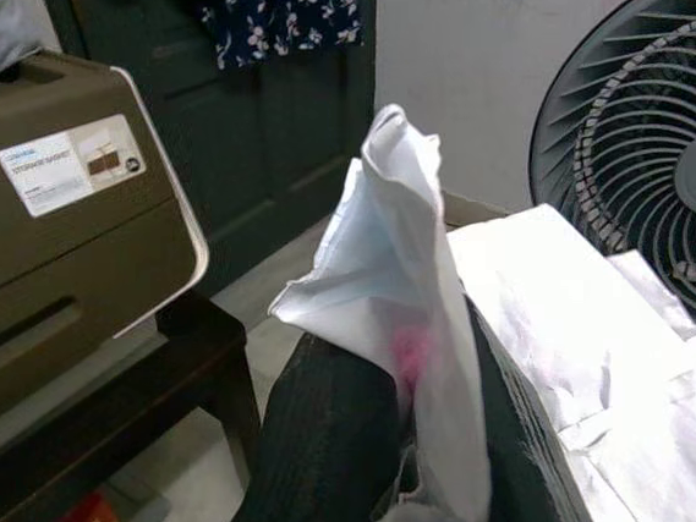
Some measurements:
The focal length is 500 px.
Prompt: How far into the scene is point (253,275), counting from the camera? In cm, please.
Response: 124.2 cm

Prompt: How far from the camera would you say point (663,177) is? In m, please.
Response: 0.344 m

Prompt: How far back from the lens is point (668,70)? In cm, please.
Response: 32.2 cm

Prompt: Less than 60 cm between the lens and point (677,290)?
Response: yes

